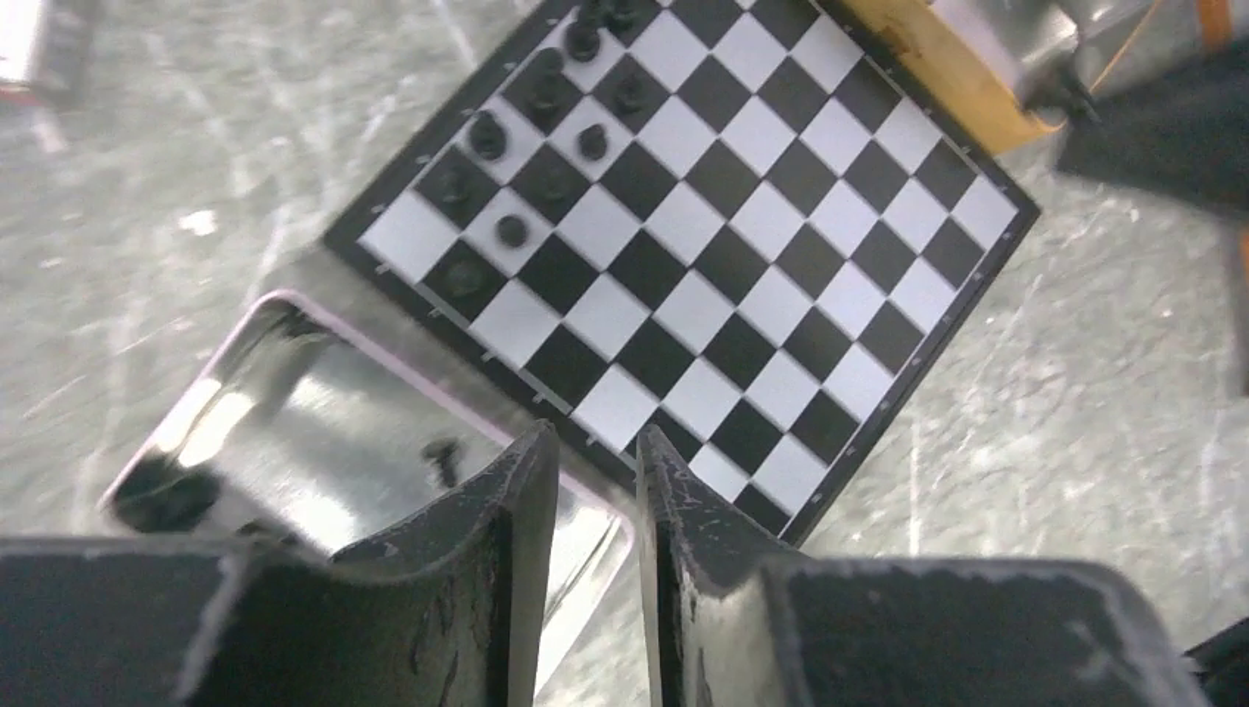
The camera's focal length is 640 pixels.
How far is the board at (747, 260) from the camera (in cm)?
33.6
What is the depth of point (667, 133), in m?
0.33
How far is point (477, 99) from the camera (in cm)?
30.7
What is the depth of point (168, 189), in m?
0.29
